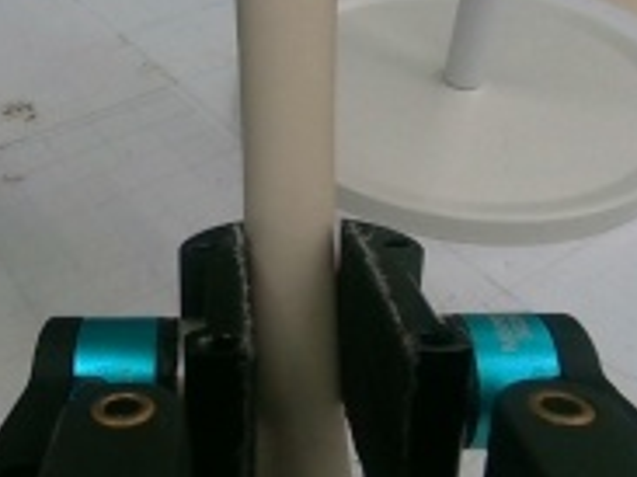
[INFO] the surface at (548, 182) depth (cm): 32.7
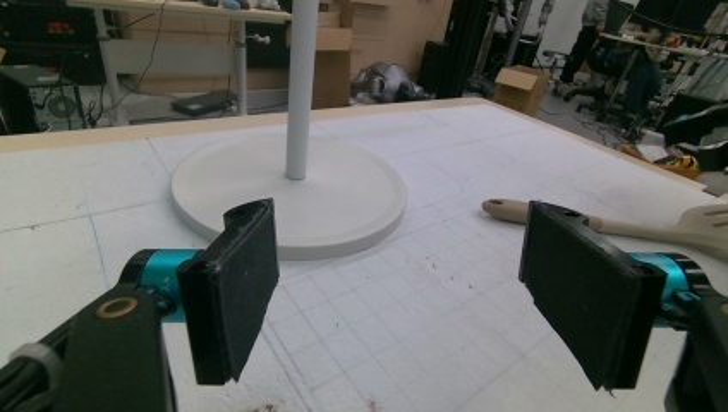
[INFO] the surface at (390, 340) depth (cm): 22.1
